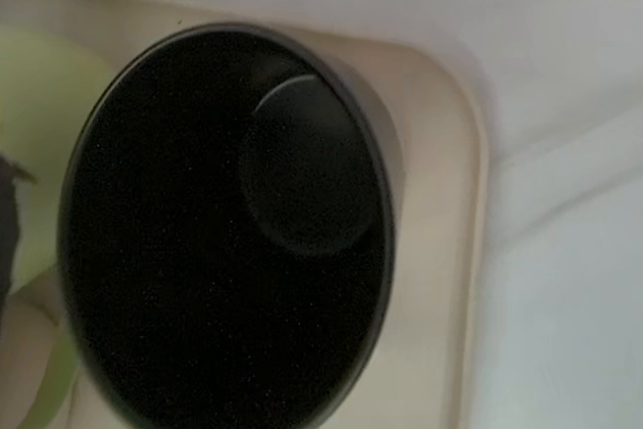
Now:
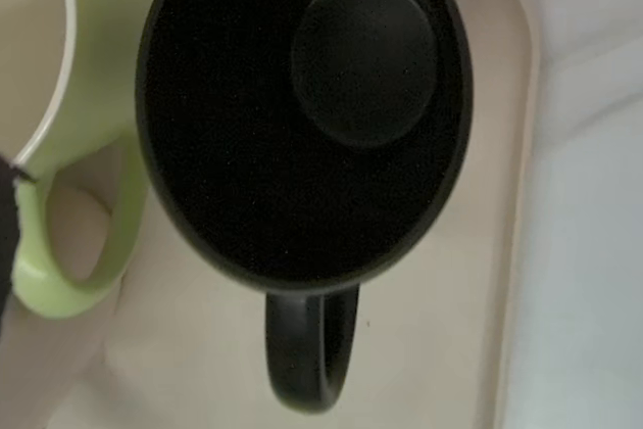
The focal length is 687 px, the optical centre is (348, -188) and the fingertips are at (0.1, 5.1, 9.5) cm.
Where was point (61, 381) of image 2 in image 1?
out of view
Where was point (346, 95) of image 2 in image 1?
[298, 199]
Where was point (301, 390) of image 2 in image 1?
out of view
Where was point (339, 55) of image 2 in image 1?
[291, 155]
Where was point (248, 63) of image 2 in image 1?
[189, 179]
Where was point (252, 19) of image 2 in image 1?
[192, 133]
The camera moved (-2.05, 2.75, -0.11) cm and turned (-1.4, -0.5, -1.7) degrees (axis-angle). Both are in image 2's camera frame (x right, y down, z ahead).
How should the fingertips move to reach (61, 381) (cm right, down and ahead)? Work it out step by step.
In image 1: out of view, so can't triangulate
Estimated depth ≈ 21.4 cm
Right of the camera ≈ -8.9 cm
Down from the camera ≈ 16.6 cm
Offset = (right, down, depth) - fingertips = (-8.9, 16.6, 21.4) - (0.1, 5.1, 9.5) = (-9.0, 11.5, 11.9) cm
Between the fingers? no
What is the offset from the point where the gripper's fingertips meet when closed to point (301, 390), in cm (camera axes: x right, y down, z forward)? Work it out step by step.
In image 1: out of view, so can't triangulate
Estimated depth ≈ 17.1 cm
Right of the camera ≈ -1.2 cm
Down from the camera ≈ 13.5 cm
Offset = (right, down, depth) - fingertips = (-1.2, 13.5, 17.1) - (0.1, 5.1, 9.5) = (-1.3, 8.4, 7.6) cm
Between the fingers? no
